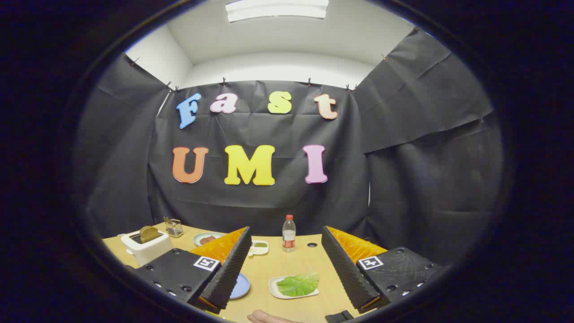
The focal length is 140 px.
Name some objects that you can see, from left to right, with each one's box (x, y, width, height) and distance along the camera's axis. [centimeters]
- orange letter U: [172, 147, 37, 36], 85.3 cm
- blue letter F: [177, 93, 24, 36], 96.6 cm
- yellow letter M: [224, 145, 51, 41], 99.1 cm
- small white dish: [248, 240, 21, 17], 54.8 cm
- plastic bottle: [283, 214, 13, 38], 58.9 cm

